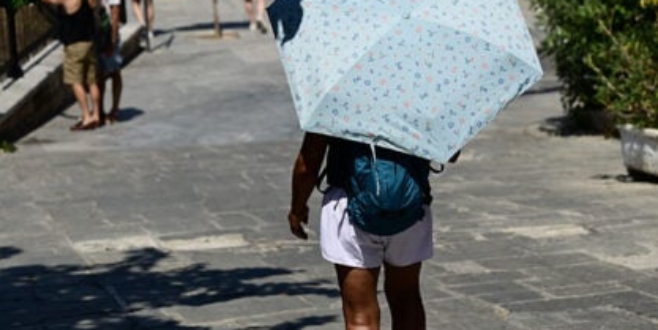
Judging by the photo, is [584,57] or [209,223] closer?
[209,223]

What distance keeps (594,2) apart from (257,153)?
3376 mm

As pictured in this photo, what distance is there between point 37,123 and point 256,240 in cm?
756

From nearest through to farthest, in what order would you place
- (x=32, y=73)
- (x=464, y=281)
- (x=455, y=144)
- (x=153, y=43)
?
(x=455, y=144), (x=464, y=281), (x=32, y=73), (x=153, y=43)

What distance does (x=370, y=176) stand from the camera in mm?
5780

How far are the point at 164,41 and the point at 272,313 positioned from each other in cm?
1744

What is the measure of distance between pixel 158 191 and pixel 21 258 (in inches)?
112

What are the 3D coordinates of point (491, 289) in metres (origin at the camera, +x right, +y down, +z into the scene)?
(0.85, 0.65, 8.97)

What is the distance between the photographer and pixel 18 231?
38.8ft

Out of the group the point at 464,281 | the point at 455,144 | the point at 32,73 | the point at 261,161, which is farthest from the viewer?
the point at 32,73

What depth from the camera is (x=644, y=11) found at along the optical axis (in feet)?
51.9

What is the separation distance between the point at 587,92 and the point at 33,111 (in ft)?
18.8

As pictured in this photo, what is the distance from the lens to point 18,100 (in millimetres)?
17236

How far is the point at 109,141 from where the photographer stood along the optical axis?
55.5 ft

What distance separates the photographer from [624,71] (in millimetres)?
14659

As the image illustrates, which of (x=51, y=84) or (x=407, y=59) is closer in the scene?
(x=407, y=59)

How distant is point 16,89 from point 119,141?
150 centimetres

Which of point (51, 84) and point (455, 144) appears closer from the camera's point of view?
point (455, 144)

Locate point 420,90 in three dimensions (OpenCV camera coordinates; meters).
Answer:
(0.31, -0.25, 5.76)

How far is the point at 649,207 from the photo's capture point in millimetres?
11646

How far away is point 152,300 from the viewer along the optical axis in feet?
30.0

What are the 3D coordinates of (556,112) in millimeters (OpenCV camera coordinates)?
(2381, -546, 18050)

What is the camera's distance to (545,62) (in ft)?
74.0
